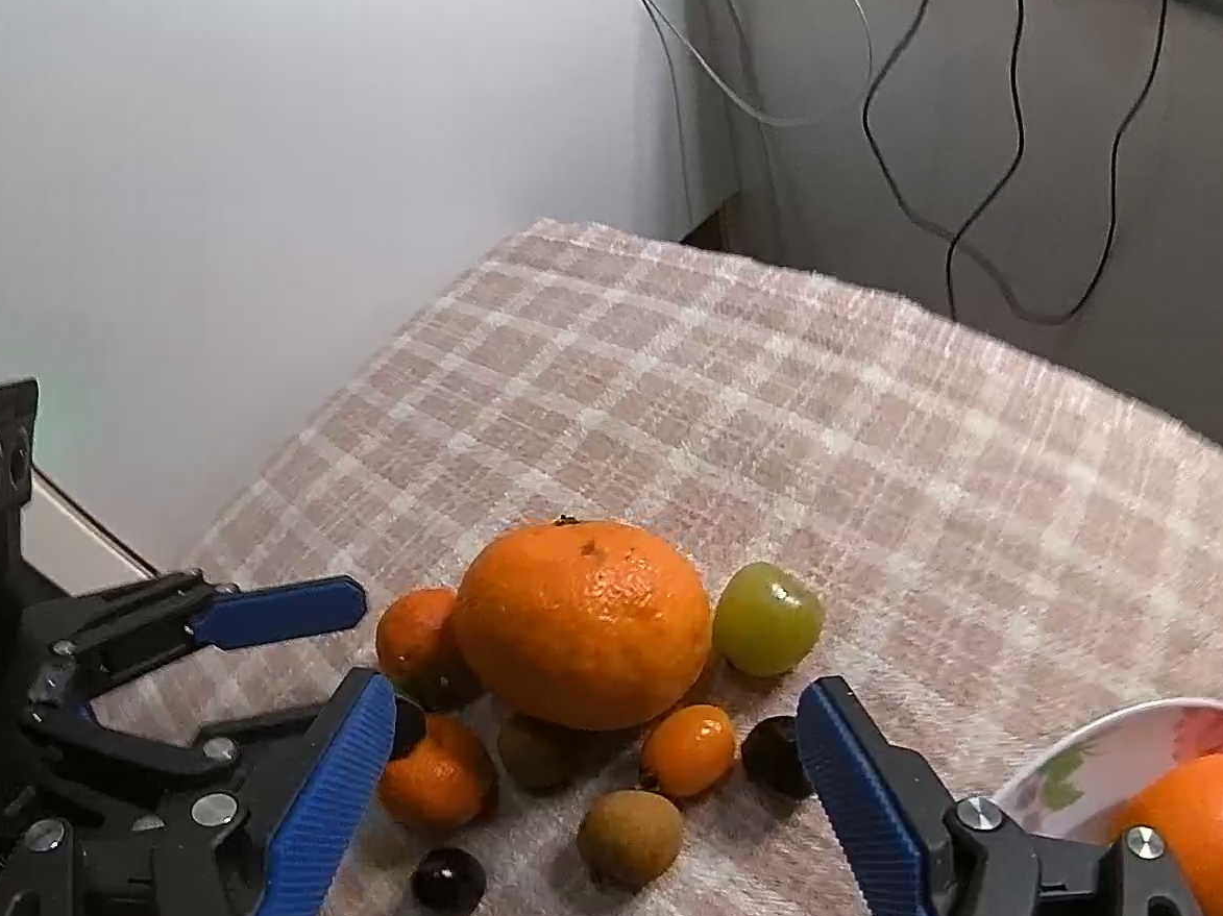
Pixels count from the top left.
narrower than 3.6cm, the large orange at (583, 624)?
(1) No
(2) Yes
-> 1
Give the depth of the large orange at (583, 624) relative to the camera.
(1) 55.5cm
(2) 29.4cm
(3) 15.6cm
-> 3
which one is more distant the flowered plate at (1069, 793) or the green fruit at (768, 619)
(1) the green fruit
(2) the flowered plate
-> 1
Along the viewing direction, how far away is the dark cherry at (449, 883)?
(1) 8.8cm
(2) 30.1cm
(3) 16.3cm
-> 3
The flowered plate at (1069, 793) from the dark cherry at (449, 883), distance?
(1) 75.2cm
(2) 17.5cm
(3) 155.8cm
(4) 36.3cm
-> 2
